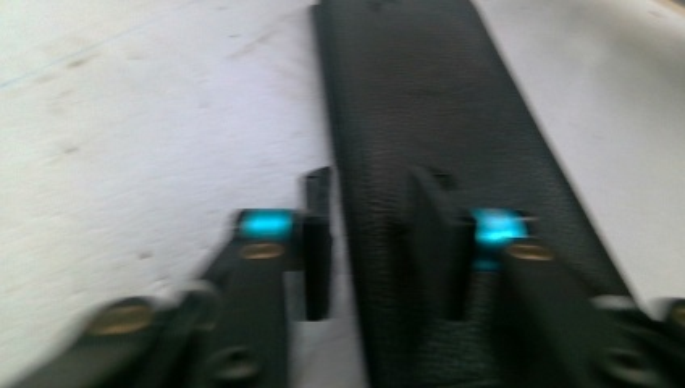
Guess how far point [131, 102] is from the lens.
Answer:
129 mm
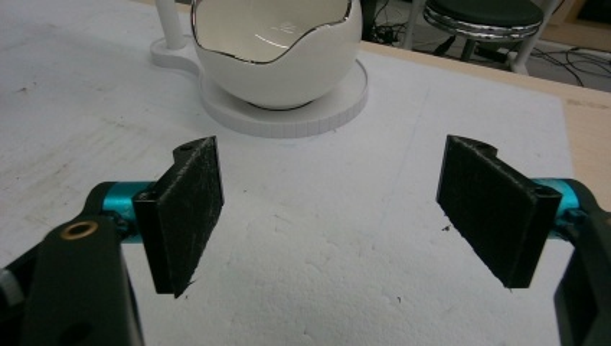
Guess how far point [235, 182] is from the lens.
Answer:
227 mm
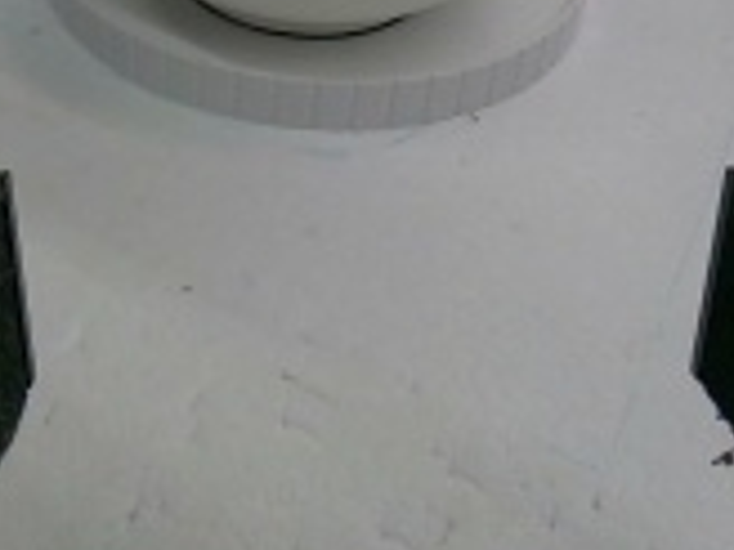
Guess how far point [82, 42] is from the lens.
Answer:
265 mm
